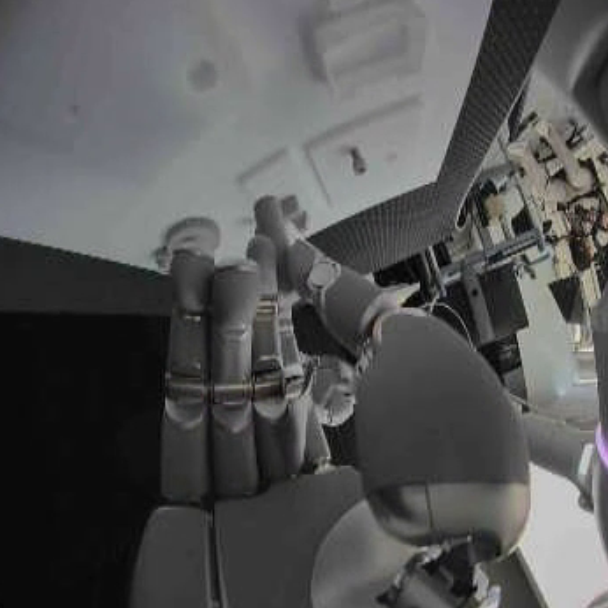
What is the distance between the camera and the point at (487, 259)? 98.7 cm
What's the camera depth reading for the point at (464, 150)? 25.0 cm
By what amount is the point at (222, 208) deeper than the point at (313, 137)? 4.5 cm
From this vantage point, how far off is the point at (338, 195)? 27.9 cm
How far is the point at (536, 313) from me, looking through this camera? 214.7 cm
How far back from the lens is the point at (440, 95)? 16.2 cm
